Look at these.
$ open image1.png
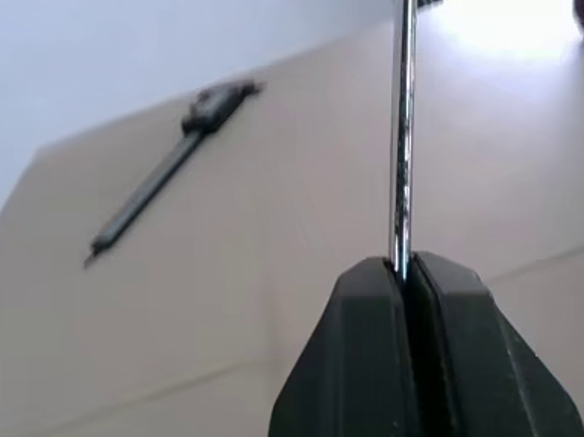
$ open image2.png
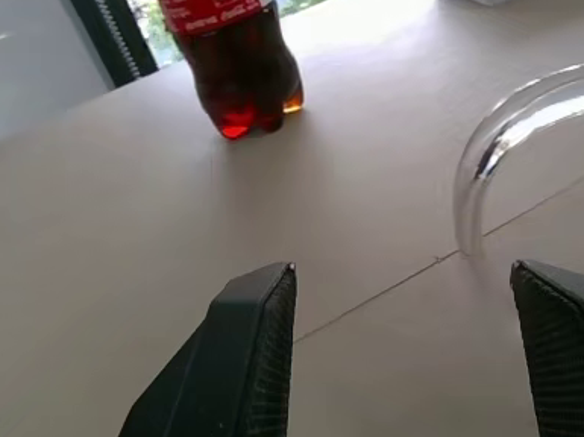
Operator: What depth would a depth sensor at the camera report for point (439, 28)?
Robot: Approx. 38.0 cm
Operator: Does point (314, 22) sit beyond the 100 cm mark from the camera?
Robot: No
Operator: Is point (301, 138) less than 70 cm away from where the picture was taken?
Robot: Yes
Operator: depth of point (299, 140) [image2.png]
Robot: Approx. 30.8 cm
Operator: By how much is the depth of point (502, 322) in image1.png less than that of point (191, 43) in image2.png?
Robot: 23.6 cm
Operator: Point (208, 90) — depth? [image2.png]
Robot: Approx. 31.9 cm
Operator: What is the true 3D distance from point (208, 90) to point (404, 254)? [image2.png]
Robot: Approx. 16.6 cm
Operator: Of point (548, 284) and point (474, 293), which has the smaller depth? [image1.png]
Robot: Point (474, 293)
